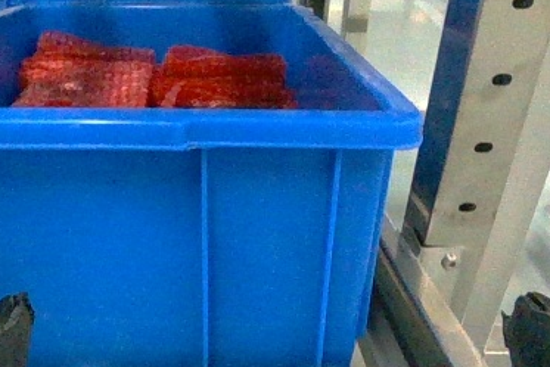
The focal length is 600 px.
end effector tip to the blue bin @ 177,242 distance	211 mm.
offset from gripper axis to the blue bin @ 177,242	Left by 30 mm; down by 115 mm.
